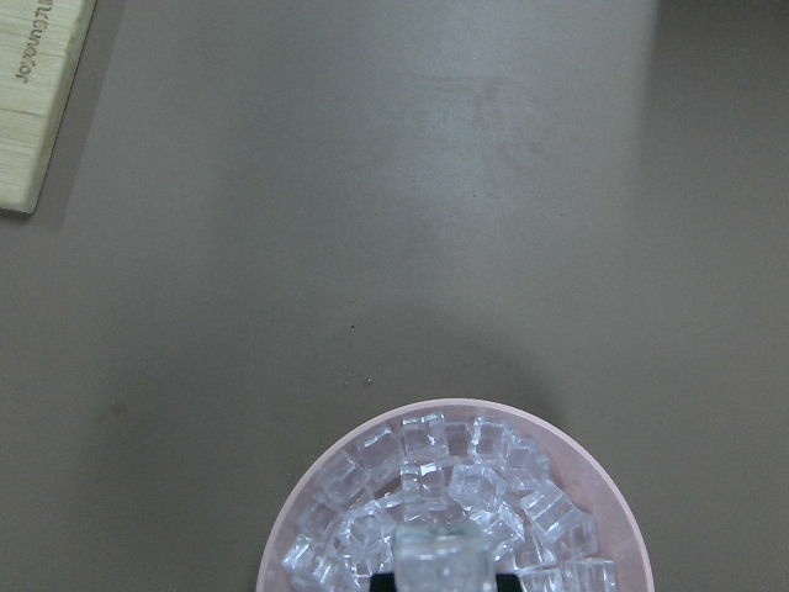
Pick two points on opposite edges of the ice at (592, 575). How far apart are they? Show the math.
True size: about 2.7 cm
Opposite edges: (565, 575), (615, 575)
Size in the image = 615 - 565 = 50 px
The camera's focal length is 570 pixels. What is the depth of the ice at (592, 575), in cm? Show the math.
Distance from the camera = focal length * true size / size in the image = 570 * 2.7 / 50 = 30.8 cm
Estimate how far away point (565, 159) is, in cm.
42.5
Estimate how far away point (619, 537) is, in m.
0.30
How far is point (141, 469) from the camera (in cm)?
36.8
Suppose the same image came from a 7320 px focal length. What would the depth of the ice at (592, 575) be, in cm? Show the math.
Distance from the camera = focal length * true size / size in the image = 7320 * 2.7 / 50 = 395.3 cm
